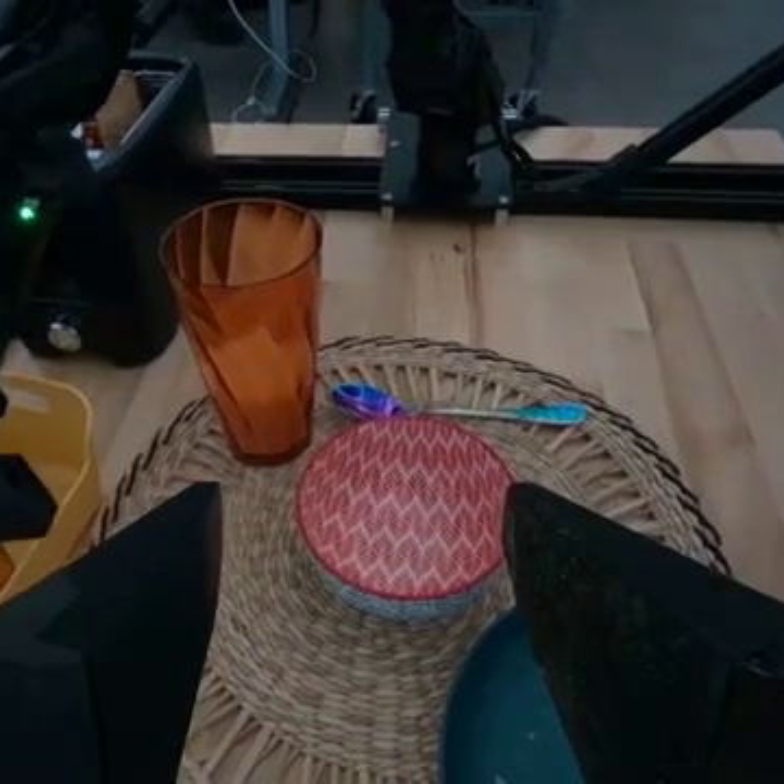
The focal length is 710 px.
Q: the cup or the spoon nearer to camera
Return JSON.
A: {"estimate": "cup"}
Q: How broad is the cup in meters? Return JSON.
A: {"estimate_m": 0.08}
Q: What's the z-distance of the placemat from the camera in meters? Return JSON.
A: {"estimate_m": 0.38}
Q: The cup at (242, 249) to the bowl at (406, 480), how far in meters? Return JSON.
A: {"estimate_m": 0.17}
